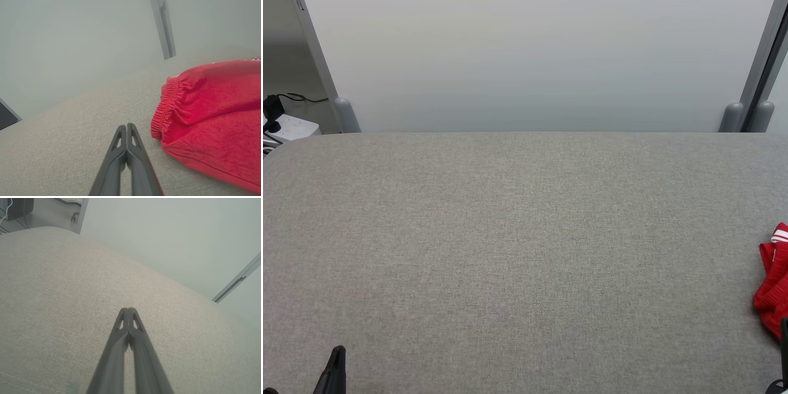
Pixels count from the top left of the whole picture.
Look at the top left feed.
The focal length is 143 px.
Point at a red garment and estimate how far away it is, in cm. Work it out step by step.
Position in the image: (232, 124)
Opposite edges: (230, 61), (230, 183)
Span in the image = 183 - 61 = 122 px
True span ≈ 13.1 cm
Distance from the camera = focal length · true span / span in the image = 143 · 13.1 / 122 = 15.4 cm
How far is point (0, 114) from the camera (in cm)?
111.6
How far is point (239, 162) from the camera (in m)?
0.138
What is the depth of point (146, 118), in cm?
25.9
